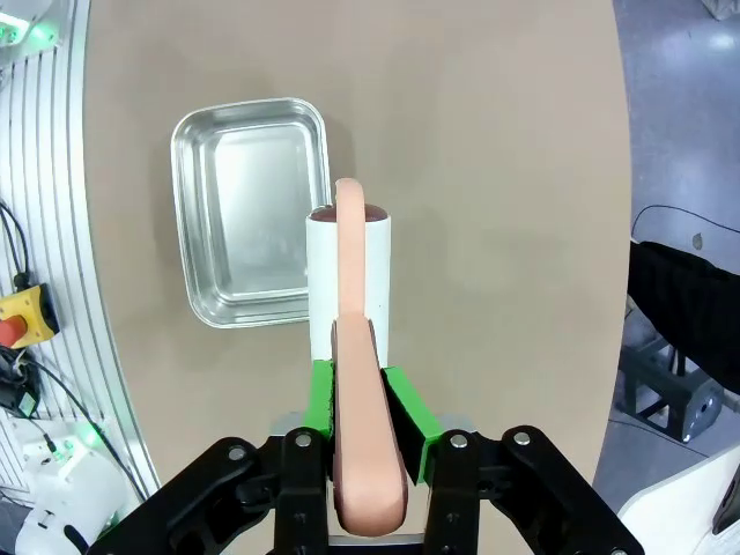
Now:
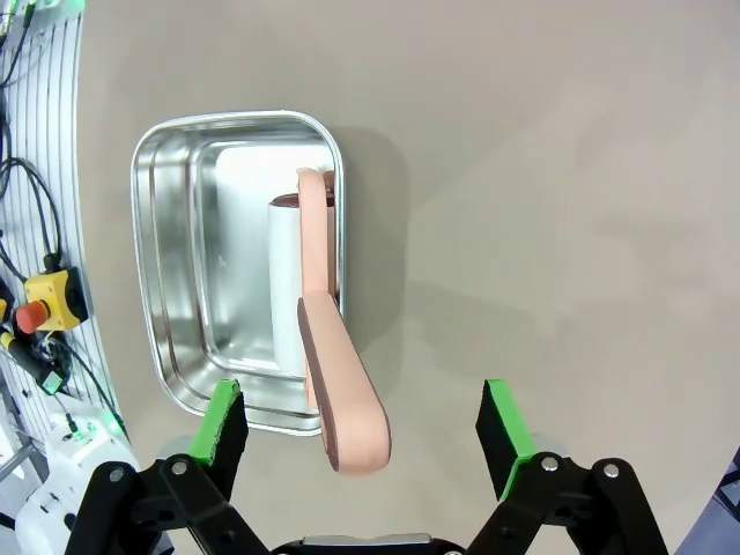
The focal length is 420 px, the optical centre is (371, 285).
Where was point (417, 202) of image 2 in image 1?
[360, 158]
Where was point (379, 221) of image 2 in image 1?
[336, 173]
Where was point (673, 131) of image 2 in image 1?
[513, 95]
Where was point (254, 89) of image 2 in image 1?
[244, 95]
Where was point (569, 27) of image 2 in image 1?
[441, 42]
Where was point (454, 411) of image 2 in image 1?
[405, 301]
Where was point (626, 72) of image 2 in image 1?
[478, 64]
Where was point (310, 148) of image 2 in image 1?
[287, 130]
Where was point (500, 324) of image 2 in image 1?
[423, 230]
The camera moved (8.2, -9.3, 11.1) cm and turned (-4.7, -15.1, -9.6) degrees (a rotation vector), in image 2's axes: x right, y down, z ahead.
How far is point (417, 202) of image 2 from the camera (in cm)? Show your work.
Match in image 1: (360, 158)
Lens distortion: small
With the camera's turn undone = (360, 158) rotated by (4.7, 15.1, 9.6) degrees = (500, 124)
Disparity in x = 500 - 417 = 83 px
Pixels from centre = 500 - 371 = 129 px
Depth = (focal length · move right - pixels from centre · move ahead) / disparity = (420 · 8.2 - 129 · 11.1) / 83 = (3444 - 1431.9) / 83 = 2012.1 / 83 = 24.2 cm
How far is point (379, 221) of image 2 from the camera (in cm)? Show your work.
Match in image 1: (336, 173)
Lens distortion: small
With the camera's turn undone = (336, 173) rotated by (4.7, 15.1, 9.6) degrees = (471, 138)
Disparity in x = 471 - 379 = 92 px
Pixels from centre = 471 - 371 = 100 px
Depth = (focal length · move right - pixels from centre · move ahead) / disparity = (420 · 8.2 - 100 · 11.1) / 92 = (3444 - 1110) / 92 = 2334 / 92 = 25.4 cm
